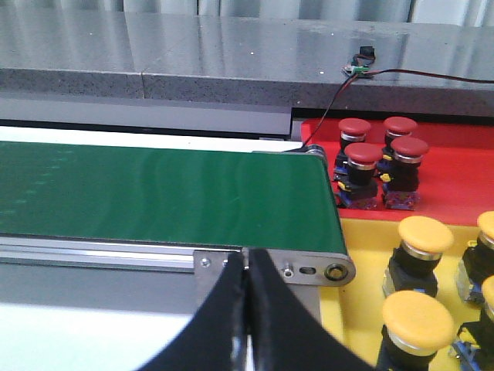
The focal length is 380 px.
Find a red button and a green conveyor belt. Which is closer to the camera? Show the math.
Red button: pixel (353, 127), depth ≈ 43.8 cm
Green conveyor belt: pixel (255, 200), depth ≈ 32.1 cm
Depths: 32.1 < 43.8
Closer to the camera: green conveyor belt
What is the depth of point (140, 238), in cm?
27.5
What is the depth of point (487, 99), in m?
0.519
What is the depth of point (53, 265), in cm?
29.9
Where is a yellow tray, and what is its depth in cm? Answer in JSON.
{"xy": [350, 307], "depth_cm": 31.2}
